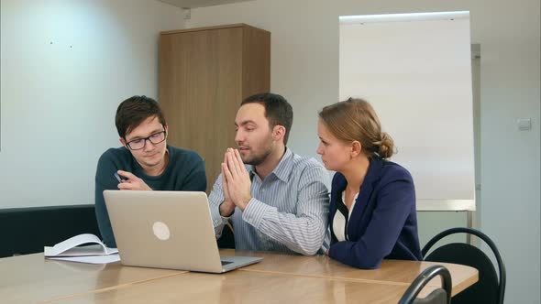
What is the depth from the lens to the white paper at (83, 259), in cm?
234.2
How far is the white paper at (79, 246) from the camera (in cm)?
243.9
